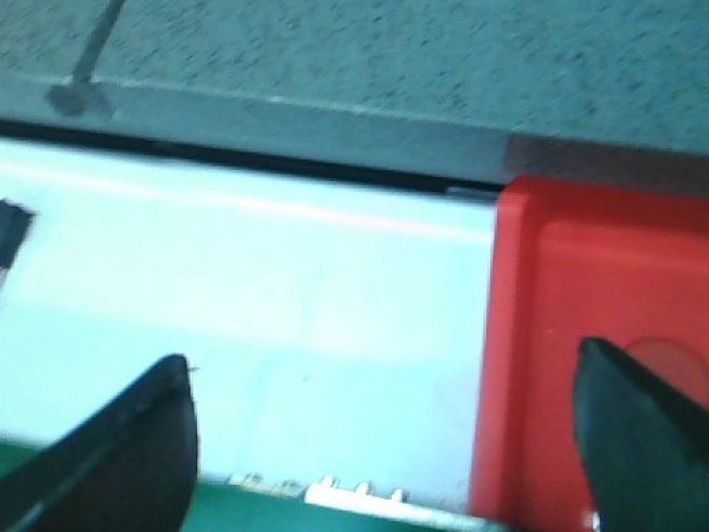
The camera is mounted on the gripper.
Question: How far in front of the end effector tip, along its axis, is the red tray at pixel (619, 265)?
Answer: It's 22.4 centimeters.

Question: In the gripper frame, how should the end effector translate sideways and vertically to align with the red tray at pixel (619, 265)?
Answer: Shift 12.3 centimeters right and 7.7 centimeters down.

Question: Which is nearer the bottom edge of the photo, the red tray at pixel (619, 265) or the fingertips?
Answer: The fingertips are nearer the bottom of the photo than the red tray at pixel (619, 265).

